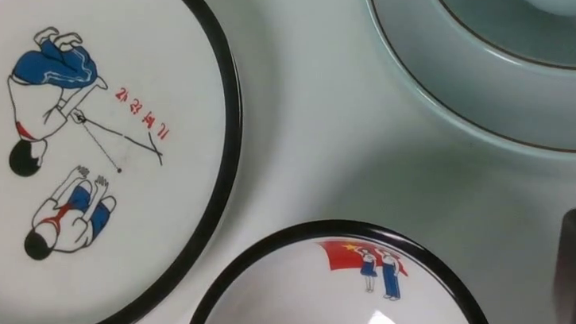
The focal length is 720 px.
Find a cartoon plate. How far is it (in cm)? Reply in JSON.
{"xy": [336, 291], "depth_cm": 28.8}
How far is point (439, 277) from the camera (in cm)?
24.9
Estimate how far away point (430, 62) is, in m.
0.31
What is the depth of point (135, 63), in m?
0.34
